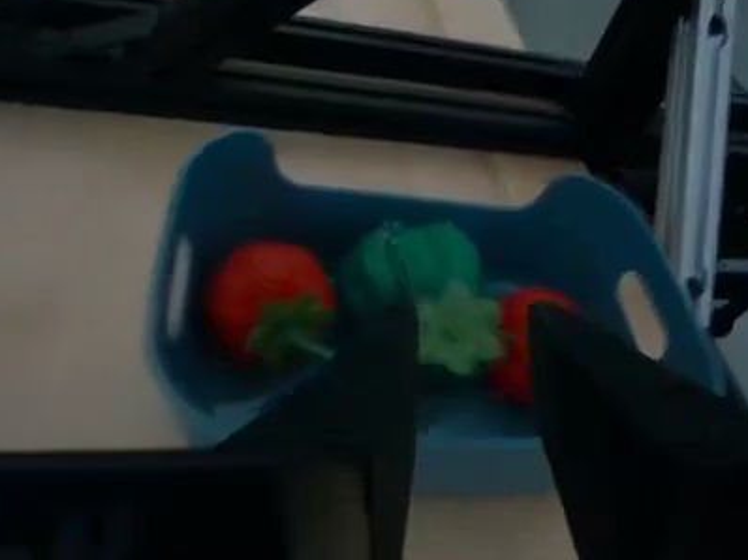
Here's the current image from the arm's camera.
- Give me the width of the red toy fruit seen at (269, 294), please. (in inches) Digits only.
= 1.6
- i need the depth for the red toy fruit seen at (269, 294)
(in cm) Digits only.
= 19.4
